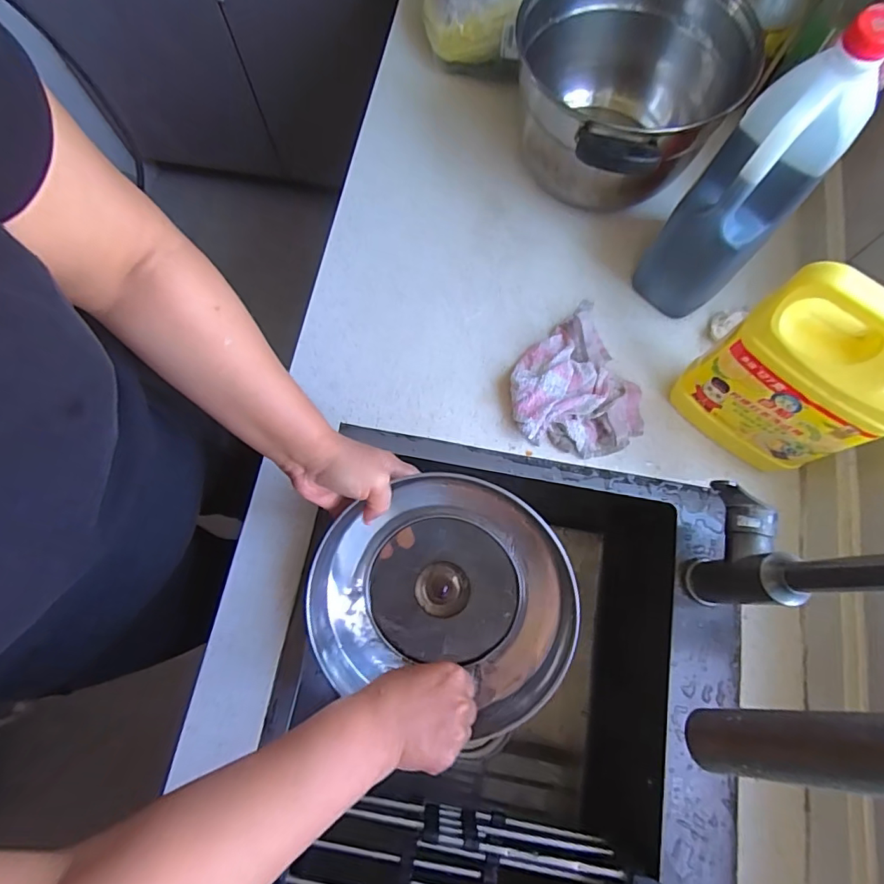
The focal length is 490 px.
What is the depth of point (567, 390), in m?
0.54
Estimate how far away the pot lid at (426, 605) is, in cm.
47.2
